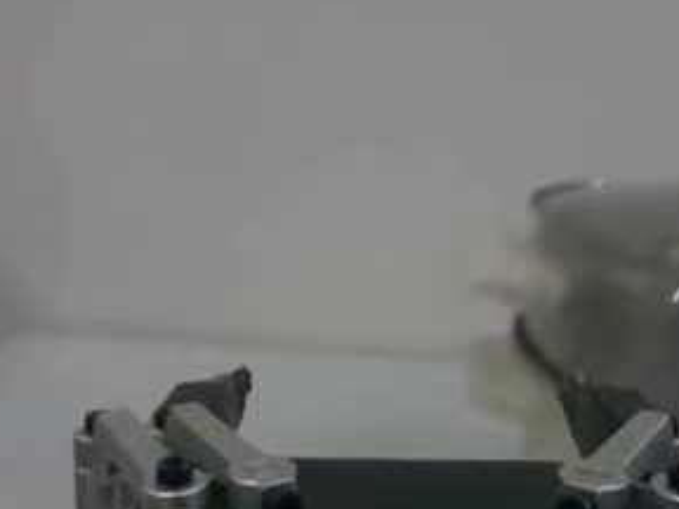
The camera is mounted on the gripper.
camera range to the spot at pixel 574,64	716 mm.
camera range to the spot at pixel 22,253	799 mm.
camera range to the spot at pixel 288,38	729 mm.
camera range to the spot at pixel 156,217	781 mm.
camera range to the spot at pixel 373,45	725 mm.
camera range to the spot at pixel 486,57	720 mm.
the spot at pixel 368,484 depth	167 mm.
